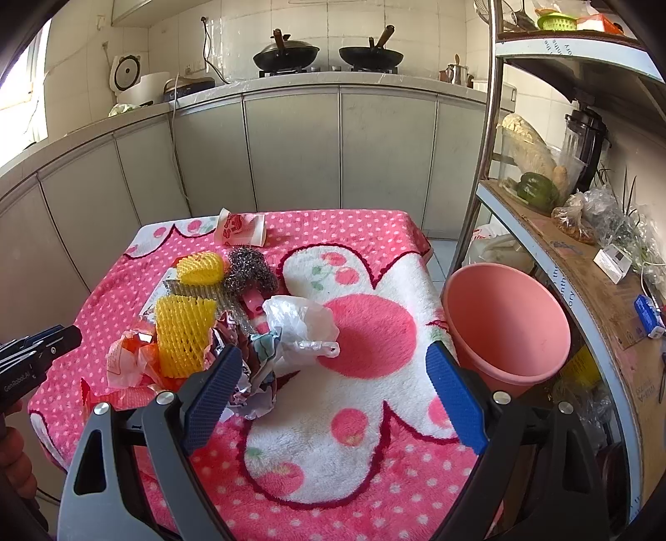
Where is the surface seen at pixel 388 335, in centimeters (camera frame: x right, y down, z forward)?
(5.4, 6.0, 24.7)

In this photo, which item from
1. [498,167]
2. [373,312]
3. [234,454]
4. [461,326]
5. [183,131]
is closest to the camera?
[234,454]

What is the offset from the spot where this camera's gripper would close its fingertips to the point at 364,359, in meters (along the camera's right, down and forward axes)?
(0.027, 0.042, 0.099)

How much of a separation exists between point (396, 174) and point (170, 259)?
0.96 meters

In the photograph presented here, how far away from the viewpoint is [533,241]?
0.37 meters

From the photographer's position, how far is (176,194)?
101.7 centimetres

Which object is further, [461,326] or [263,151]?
[263,151]

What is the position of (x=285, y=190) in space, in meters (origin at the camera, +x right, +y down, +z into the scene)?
(-0.218, -0.380, 1.103)

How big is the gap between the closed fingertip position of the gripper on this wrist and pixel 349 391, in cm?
9.8

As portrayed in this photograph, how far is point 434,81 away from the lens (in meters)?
0.74

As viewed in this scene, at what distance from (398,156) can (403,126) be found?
0.13m

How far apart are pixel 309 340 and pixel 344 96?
97.3 cm

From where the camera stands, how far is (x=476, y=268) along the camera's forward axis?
14.83 inches

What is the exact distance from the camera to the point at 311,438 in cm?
17.0

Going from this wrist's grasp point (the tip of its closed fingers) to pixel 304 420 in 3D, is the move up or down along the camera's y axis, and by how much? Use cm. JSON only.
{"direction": "down", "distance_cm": 8.0}

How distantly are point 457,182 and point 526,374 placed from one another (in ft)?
3.11

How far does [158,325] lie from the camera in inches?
7.83

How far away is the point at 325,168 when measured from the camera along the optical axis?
1.03 meters

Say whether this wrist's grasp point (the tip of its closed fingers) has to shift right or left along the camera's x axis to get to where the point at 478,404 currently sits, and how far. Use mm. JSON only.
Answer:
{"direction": "right", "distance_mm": 47}

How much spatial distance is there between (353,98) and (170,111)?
2.661 ft

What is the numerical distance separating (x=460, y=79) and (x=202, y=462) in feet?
5.06

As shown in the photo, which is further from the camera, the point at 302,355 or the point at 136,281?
the point at 136,281

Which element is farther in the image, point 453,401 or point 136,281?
point 136,281

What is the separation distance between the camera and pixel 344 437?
0.17 meters

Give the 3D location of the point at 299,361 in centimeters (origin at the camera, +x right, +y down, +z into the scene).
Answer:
(-2.9, 7.5, 21.0)

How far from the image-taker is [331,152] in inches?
38.67

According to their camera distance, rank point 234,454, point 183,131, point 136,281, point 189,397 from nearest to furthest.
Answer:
point 189,397, point 234,454, point 136,281, point 183,131
